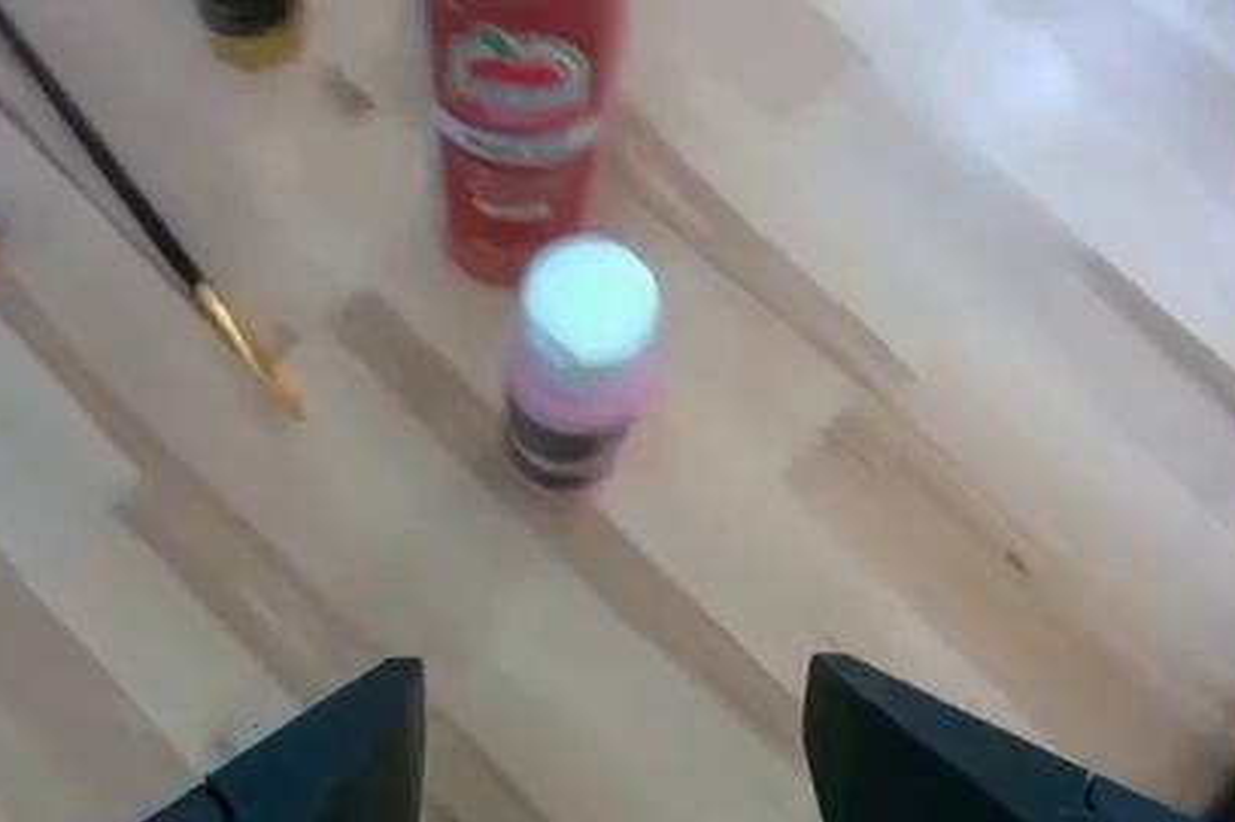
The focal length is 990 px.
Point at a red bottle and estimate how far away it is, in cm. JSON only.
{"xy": [523, 131], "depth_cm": 22.4}
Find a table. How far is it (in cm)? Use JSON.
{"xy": [945, 456], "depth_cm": 29.8}
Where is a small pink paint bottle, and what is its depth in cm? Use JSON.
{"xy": [581, 365], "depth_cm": 19.4}
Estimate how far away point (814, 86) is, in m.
0.322
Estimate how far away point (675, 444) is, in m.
0.294
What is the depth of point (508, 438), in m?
0.286
